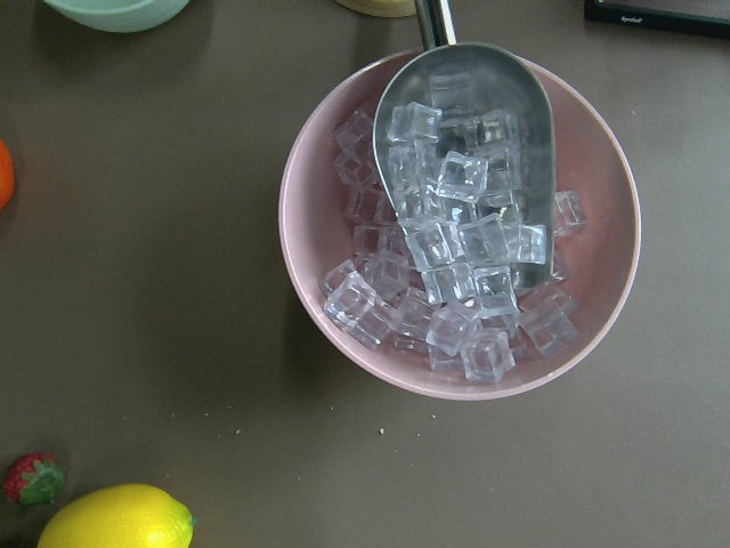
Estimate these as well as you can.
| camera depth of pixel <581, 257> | 33.7 cm |
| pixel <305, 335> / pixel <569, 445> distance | 20.2 cm |
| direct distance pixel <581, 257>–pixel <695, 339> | 12.8 cm |
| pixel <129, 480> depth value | 35.7 cm |
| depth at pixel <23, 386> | 36.3 cm |
